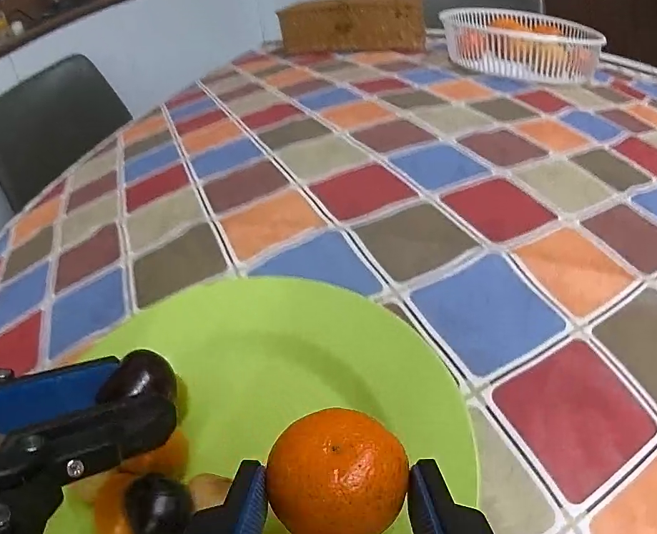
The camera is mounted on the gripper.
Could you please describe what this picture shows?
A gripper holds an orange citrus fruit over a green plate with other fruit on it, on a table covered with a colourful checked cloth, with a white basket and a brown woven box further back.

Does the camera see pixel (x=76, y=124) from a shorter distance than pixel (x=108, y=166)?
no

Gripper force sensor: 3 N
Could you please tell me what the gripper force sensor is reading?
3 N

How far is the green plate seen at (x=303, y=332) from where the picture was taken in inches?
8.6

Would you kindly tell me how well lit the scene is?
Fairly evenly lit

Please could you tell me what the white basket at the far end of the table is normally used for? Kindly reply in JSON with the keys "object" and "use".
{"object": "white basket", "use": "holding and storing items such as fruit"}

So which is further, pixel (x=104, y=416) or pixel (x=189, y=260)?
pixel (x=189, y=260)

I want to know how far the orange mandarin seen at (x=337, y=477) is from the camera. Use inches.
4.0

